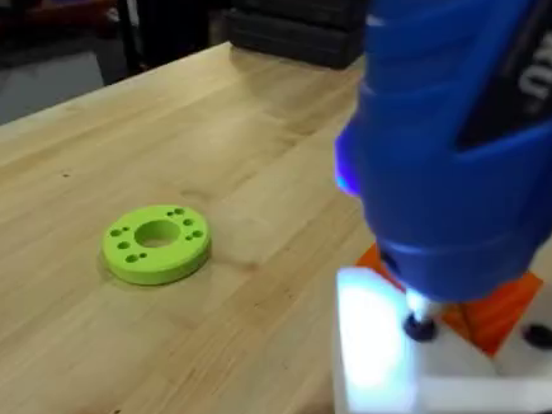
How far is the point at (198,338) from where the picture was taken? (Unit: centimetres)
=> The estimated depth of the point at (198,338) from the camera is 34.4 cm.
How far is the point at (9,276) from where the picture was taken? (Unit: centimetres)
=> The estimated depth of the point at (9,276) from the camera is 39.6 cm.
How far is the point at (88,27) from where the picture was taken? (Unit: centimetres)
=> The estimated depth of the point at (88,27) from the camera is 155.2 cm.
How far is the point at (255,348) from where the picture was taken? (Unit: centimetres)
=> The estimated depth of the point at (255,348) from the camera is 33.6 cm.
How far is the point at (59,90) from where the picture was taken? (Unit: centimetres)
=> The estimated depth of the point at (59,90) from the camera is 153.2 cm.
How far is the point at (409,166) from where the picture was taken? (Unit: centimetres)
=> The estimated depth of the point at (409,166) from the camera is 10.1 cm.
